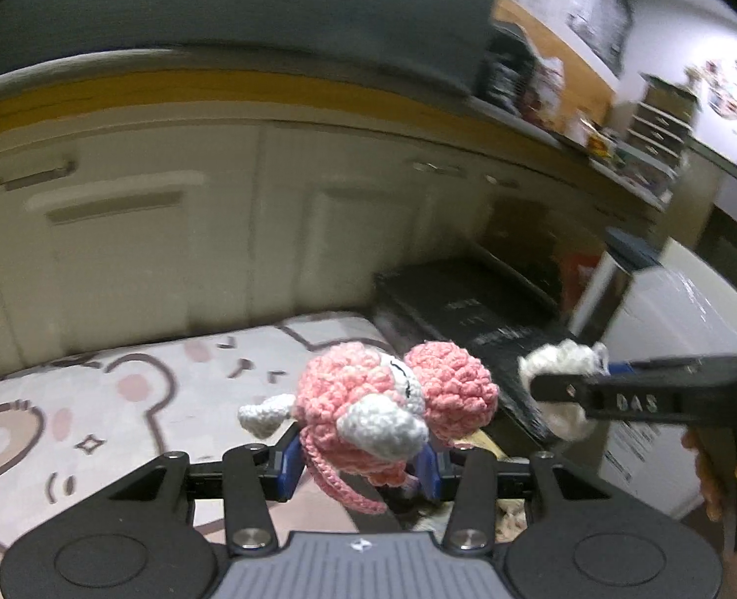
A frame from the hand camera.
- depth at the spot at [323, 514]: 0.299 m
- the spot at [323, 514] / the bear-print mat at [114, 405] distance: 0.270 m
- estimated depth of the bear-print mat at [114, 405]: 0.339 m
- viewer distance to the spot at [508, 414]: 0.384 m
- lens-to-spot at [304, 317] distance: 0.561 m
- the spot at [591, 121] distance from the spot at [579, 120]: 0.138 m
